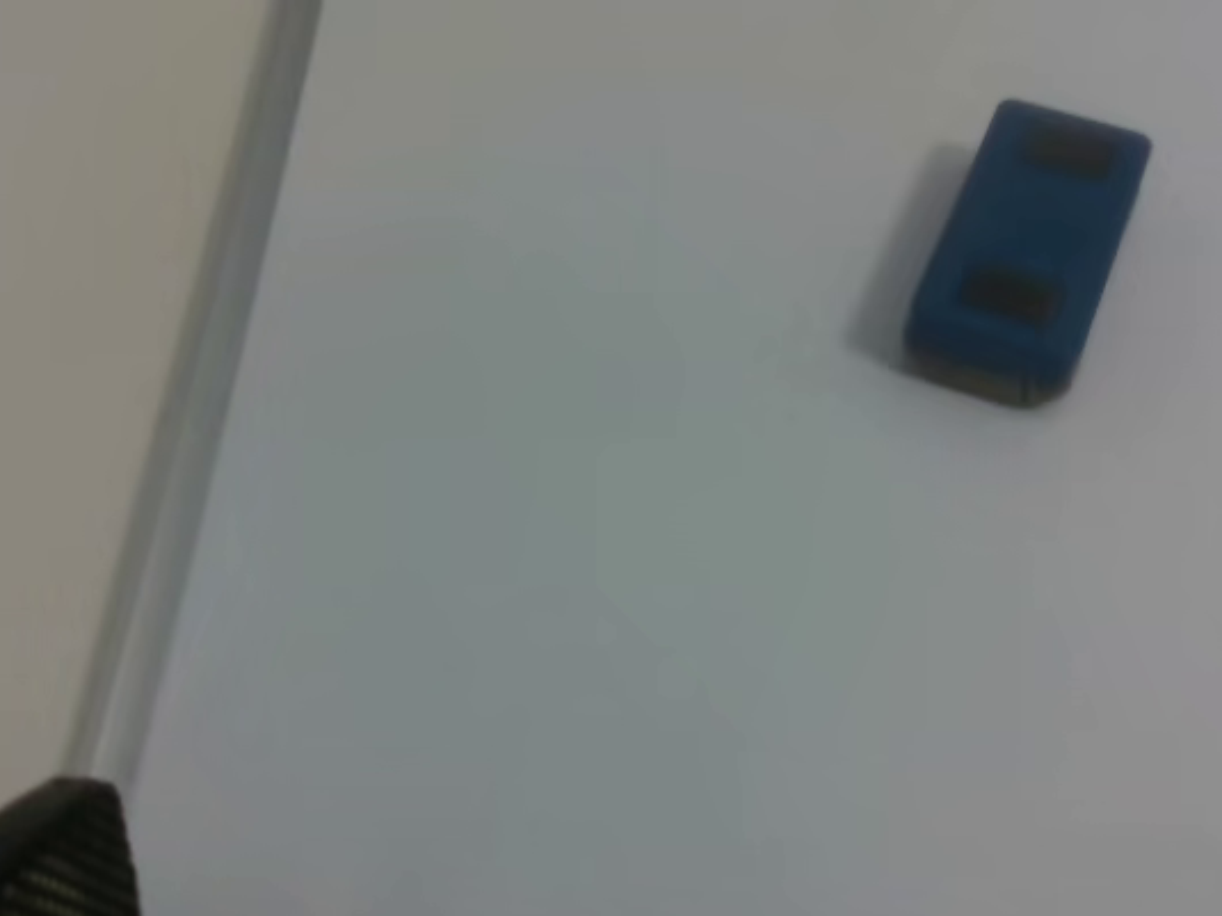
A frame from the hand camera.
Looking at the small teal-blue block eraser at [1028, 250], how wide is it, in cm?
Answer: 5.3 cm
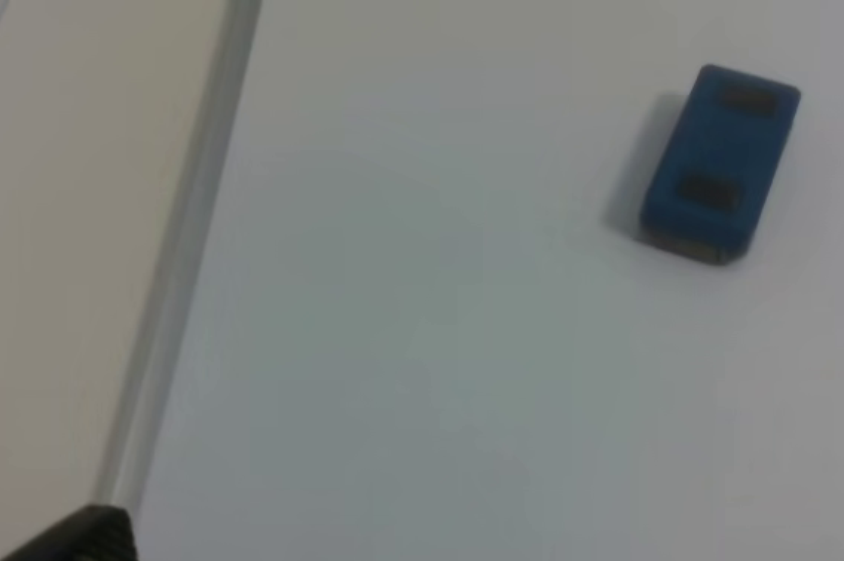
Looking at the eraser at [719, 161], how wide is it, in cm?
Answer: 5.3 cm
